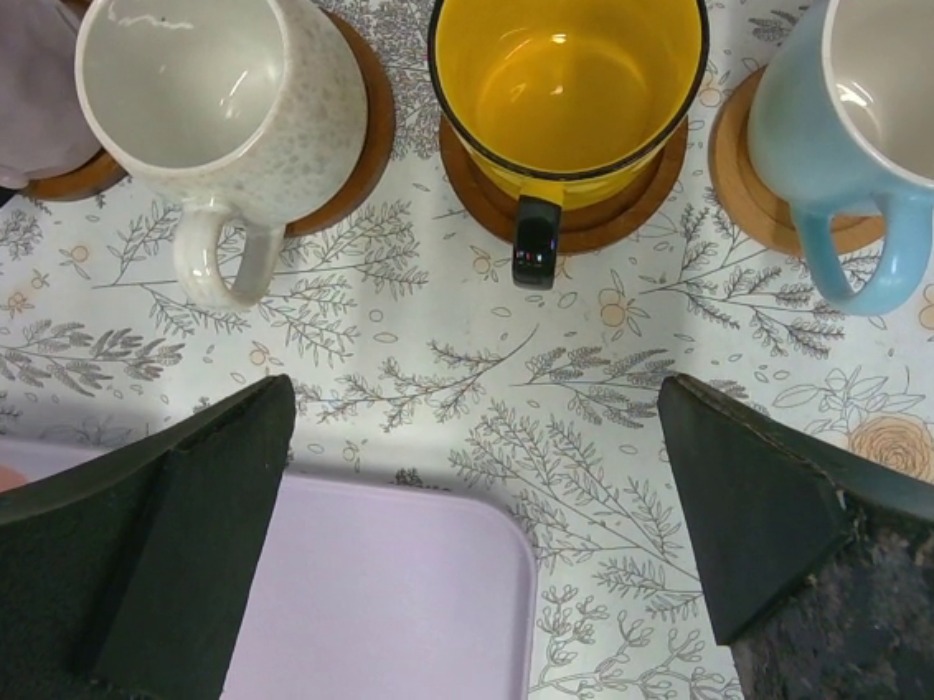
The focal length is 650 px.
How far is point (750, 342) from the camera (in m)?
0.287
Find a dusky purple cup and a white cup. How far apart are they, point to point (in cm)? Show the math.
Dusky purple cup: at (17, 122), depth: about 25.6 cm
White cup: at (221, 89), depth: about 28.6 cm
Offset in the image plane: about 7.4 cm
Depth offset = 28.6 - 25.6 = 3.0 cm
Straight-line distance = sqrt(offset in the image plane^2 + depth offset^2) = sqrt(7.4^2 + 3.0^2) = 8.0 cm
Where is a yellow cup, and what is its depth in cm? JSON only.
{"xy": [570, 22], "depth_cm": 26.6}
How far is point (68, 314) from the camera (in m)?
0.322
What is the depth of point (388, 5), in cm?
30.5
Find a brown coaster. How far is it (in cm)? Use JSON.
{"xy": [750, 203], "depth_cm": 28.0}
